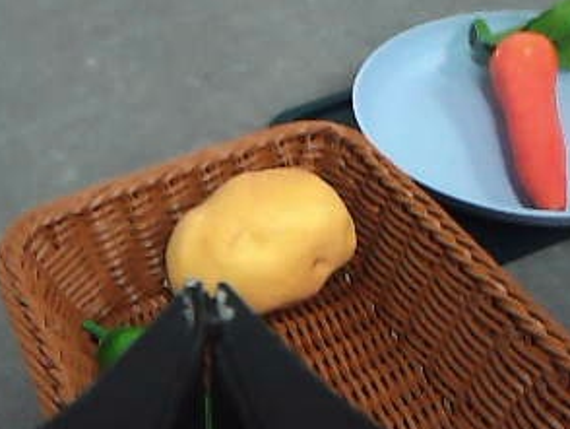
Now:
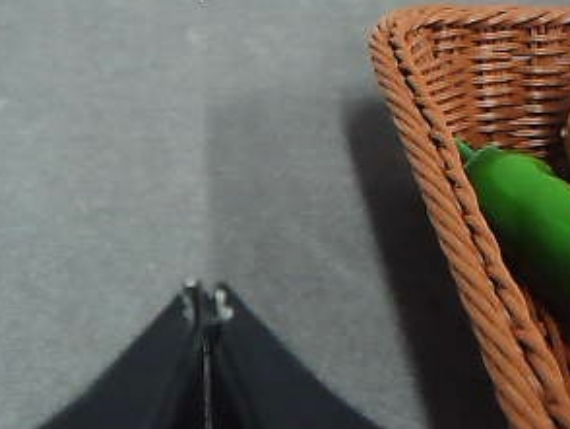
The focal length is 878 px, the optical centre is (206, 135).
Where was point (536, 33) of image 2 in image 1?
[130, 201]
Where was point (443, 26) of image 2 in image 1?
[54, 224]
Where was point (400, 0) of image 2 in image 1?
[39, 130]
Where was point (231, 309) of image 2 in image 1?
on the gripper
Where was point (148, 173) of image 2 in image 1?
out of view
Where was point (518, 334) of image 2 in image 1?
out of view
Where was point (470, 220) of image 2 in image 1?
out of view
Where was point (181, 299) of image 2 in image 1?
on the gripper
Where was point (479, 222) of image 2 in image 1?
out of view
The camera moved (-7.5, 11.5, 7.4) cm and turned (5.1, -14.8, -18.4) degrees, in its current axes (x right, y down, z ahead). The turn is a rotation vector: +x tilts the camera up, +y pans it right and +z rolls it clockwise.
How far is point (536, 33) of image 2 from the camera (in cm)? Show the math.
Match in image 1: (130, 201)
Lens distortion: small
Without the rotation = (130, 201) rotated by (-5.1, 14.8, 18.4) degrees = (325, 289)
Parallax in y = 289 - 33 = 256 px
Pixels from centre = 289 - 135 = 154 px
Depth = (focal length * move down - pixels from centre * move ahead) / parallax = (878 * 11.5 - 154 * 7.4) / 256 = (10097 - 1139.6) / 256 = 8957.4 / 256 = 35.0 cm
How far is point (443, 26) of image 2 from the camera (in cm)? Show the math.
Match in image 1: (54, 224)
Lens distortion: small
Without the rotation = (54, 224) rotated by (-5.1, 14.8, 18.4) degrees = (246, 285)
Parallax in y = 285 - 26 = 259 px
Pixels from centre = 285 - 135 = 150 px
Depth = (focal length * move down - pixels from centre * move ahead) / parallax = (878 * 11.5 - 150 * 7.4) / 259 = (10097 - 1110) / 259 = 8987 / 259 = 34.7 cm
